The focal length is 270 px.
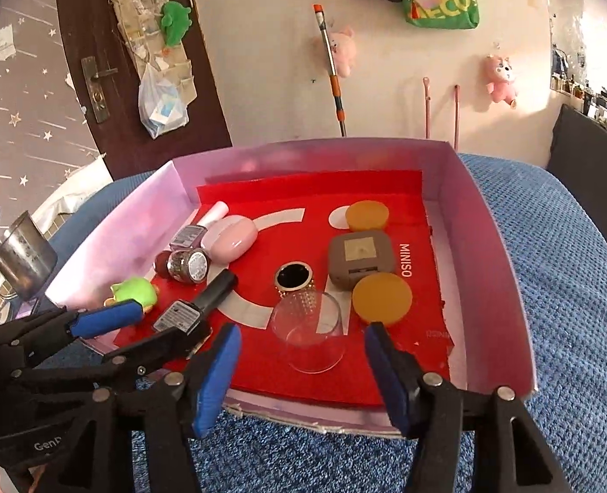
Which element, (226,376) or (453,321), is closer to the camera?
(226,376)

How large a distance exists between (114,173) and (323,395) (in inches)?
37.85

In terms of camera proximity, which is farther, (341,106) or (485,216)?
(341,106)

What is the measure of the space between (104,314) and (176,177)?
0.211 m

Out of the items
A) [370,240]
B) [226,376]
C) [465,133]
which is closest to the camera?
[226,376]

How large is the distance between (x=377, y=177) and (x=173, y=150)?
106.0 cm

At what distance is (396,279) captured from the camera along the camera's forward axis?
6.40 inches

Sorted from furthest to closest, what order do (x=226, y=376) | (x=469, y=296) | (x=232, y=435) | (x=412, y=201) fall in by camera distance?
(x=412, y=201) → (x=469, y=296) → (x=232, y=435) → (x=226, y=376)

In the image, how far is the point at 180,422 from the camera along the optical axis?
55mm

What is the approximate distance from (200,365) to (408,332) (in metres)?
0.125

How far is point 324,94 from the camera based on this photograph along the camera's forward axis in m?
1.138

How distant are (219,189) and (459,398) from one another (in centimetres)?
29.9

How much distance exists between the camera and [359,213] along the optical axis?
0.731 feet

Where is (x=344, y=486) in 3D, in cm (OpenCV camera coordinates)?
(2.1, 12.1, 9.3)

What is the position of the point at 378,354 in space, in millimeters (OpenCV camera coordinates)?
(29, 41, 94)

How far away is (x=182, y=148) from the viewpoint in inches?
42.11

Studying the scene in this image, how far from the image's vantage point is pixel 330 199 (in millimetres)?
271

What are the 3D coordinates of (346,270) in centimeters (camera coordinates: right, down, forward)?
(2.9, 1.7, 18.0)

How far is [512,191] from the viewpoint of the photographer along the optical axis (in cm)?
25.2

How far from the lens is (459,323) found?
0.149 metres

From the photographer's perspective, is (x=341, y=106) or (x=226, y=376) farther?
(x=341, y=106)

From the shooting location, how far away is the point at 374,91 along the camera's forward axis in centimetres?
105.7

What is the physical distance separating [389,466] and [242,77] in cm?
149.8
